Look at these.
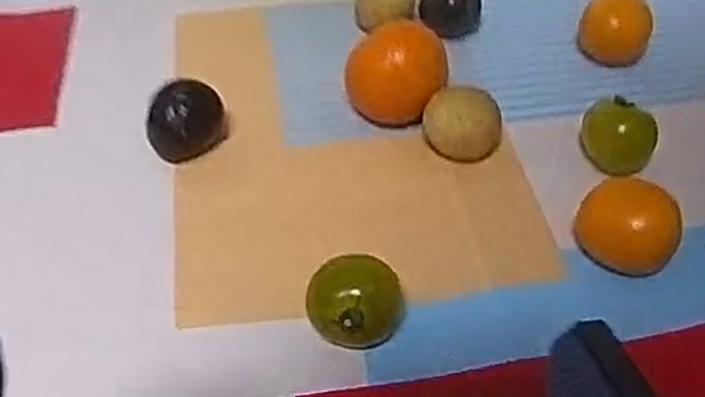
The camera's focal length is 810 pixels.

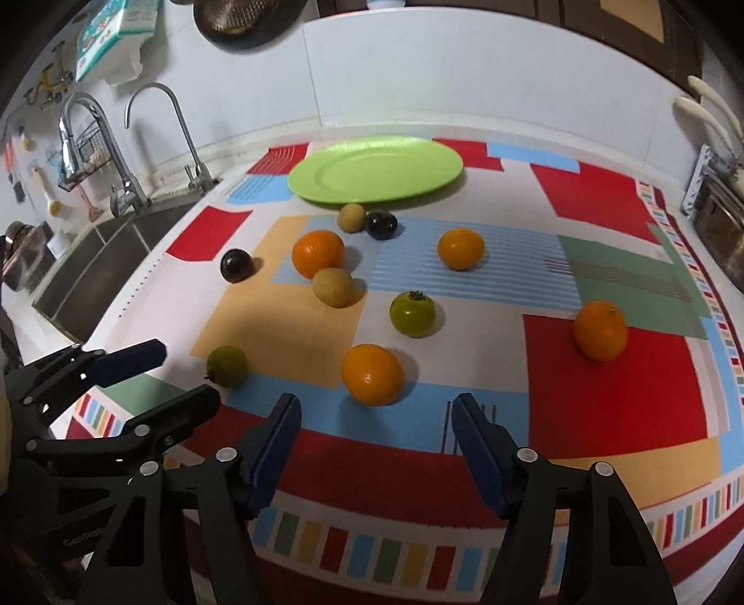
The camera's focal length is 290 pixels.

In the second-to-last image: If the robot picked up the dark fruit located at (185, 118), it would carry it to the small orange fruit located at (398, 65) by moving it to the right in the frame.
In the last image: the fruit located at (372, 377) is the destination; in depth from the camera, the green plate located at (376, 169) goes closer
